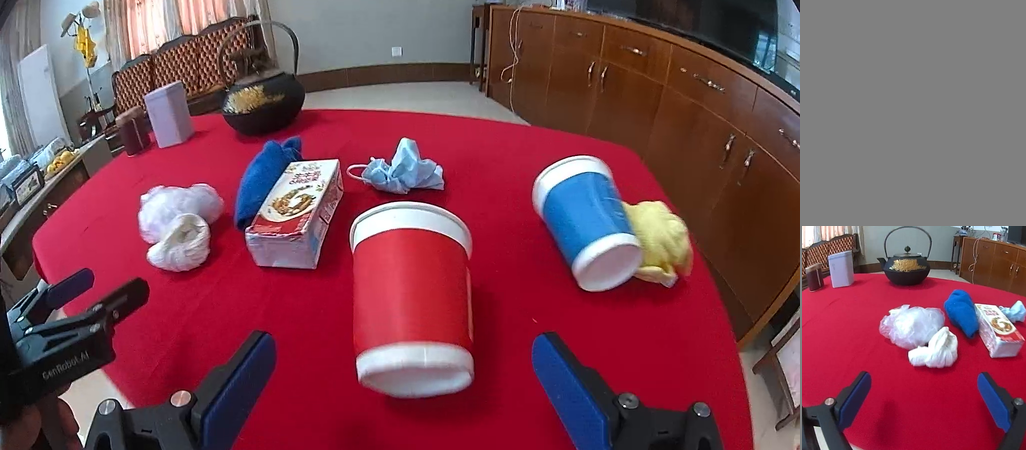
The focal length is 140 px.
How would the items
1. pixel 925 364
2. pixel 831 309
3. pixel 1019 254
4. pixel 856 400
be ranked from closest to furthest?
pixel 856 400, pixel 925 364, pixel 831 309, pixel 1019 254

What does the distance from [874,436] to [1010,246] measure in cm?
176.4

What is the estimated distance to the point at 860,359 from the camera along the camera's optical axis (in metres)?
0.176

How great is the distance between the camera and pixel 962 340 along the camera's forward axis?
0.674 ft

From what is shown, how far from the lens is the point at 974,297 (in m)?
0.346

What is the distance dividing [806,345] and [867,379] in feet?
0.594

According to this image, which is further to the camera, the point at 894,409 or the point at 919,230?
the point at 919,230

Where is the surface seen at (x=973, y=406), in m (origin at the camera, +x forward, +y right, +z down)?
(0.124, 0.063, 0.075)

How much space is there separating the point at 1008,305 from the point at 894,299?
0.324 meters

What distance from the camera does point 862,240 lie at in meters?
1.861

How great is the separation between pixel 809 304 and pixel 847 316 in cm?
20.9

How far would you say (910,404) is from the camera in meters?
0.130

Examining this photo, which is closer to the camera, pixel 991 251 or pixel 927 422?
pixel 927 422

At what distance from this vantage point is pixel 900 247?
2.109m

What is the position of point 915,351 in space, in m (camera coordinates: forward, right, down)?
(0.159, 0.001, 0.015)

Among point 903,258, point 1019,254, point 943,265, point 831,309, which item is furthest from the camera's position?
point 943,265

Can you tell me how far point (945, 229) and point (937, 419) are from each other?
2.887 meters

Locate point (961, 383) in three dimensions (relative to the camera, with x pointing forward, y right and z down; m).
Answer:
(0.148, 0.055, 0.054)

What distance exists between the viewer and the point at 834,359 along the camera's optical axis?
17.3 cm

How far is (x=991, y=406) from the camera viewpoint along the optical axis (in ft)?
0.258

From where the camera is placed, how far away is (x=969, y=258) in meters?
1.736

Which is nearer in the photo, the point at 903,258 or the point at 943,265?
the point at 903,258

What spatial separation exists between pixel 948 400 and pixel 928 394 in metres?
0.022
